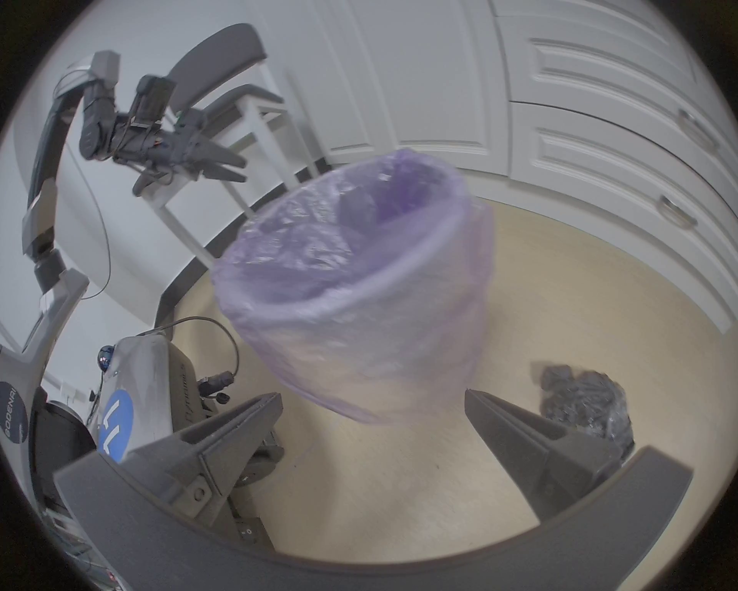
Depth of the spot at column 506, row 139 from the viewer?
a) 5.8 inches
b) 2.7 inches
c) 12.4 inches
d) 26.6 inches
c

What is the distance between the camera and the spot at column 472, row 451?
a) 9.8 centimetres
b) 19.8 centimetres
b

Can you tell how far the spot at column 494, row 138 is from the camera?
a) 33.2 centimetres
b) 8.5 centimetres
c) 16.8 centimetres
a

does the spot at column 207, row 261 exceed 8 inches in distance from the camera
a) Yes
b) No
a

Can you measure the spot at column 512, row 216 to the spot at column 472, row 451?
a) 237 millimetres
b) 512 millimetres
b

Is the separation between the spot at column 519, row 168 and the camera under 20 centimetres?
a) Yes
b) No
b

